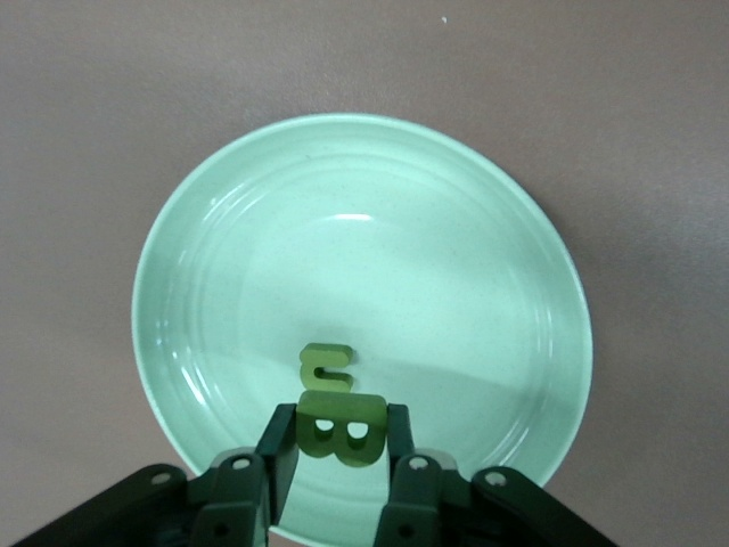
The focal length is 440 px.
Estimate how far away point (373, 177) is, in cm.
18.8
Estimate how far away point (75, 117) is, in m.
0.215
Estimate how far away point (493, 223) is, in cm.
18.0
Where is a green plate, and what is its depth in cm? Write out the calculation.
Location: (362, 233)
Edge pixels: (134, 288), (585, 303)
Apparent size = sqrt((585 - 134)^2 + (303 - 288)^2) = 451 px
Real size: about 19.0 cm
Depth = focal length * real size / apparent size = 440 * 19.0 / 451 = 18.5 cm
